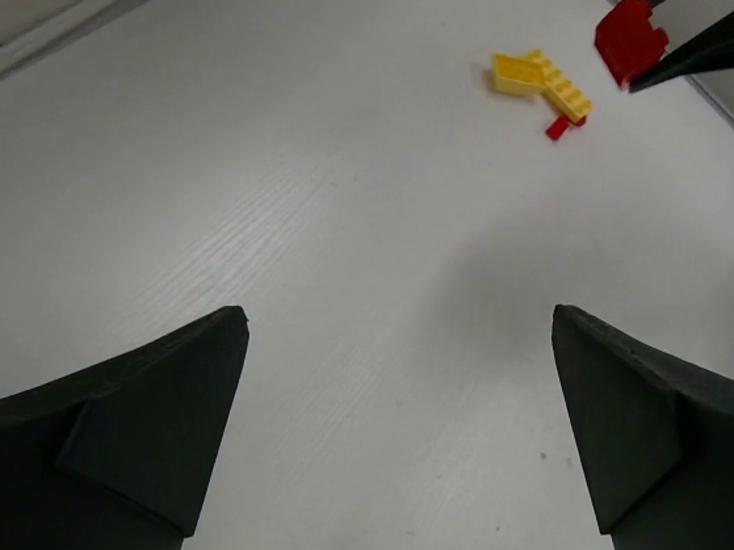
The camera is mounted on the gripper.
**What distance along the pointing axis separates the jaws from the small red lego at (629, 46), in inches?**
6.0 in forward.

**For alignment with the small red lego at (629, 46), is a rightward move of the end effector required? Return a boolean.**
True

